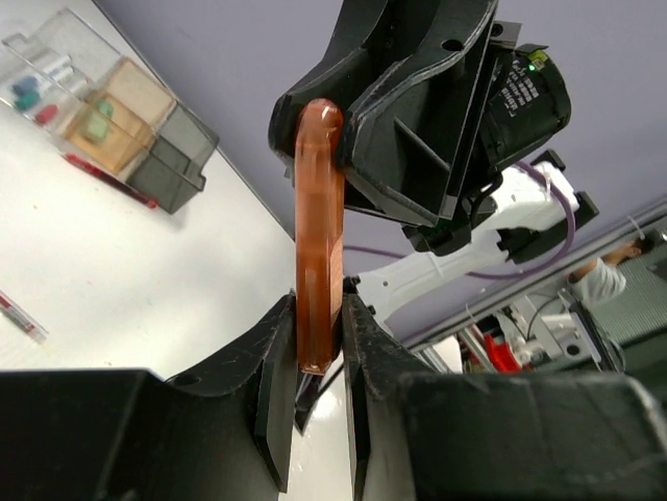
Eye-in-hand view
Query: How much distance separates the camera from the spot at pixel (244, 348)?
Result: 9.2 centimetres
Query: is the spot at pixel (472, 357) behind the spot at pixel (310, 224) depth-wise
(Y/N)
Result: Y
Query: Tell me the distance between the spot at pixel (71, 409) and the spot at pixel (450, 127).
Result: 16.1 centimetres
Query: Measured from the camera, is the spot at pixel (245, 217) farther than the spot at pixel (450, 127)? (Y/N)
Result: Y
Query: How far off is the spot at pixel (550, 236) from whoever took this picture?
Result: 46.4 centimetres
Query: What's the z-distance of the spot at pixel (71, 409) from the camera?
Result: 3.2 centimetres
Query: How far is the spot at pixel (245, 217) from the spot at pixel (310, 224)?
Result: 61.8 centimetres
